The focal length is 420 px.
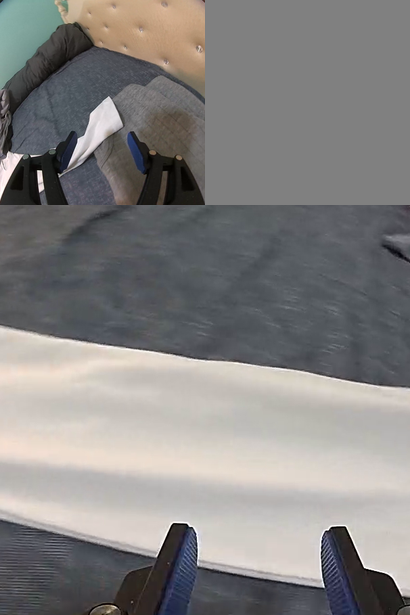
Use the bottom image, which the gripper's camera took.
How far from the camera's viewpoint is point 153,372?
0.756 ft

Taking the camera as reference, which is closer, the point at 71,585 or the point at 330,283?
the point at 71,585

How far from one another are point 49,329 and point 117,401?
0.08 meters

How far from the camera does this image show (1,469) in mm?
183

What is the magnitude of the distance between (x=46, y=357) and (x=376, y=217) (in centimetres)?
44.1

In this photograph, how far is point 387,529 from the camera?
0.21 meters

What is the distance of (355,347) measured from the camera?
299 millimetres

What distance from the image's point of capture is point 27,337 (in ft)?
0.75

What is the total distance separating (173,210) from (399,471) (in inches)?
11.59

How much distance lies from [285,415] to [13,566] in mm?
167

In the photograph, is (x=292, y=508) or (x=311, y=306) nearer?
(x=292, y=508)

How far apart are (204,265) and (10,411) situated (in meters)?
0.19

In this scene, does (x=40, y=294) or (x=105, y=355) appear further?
(x=40, y=294)

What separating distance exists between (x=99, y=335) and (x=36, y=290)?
64 mm

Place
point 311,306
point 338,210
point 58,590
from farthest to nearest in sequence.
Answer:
point 338,210 > point 311,306 > point 58,590

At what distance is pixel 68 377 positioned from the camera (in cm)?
21.8

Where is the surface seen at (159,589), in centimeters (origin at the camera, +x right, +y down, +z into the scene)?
(-1.1, 3.9, 8.5)

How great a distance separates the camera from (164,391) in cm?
22.7

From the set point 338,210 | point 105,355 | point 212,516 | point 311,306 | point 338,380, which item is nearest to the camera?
point 212,516

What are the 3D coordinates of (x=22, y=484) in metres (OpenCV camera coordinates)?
(-0.086, 0.034, 0.182)

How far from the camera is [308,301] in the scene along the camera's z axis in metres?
0.32

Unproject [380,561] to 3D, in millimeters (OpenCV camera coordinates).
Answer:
(92, 80, 199)

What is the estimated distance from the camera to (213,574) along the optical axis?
0.18 metres
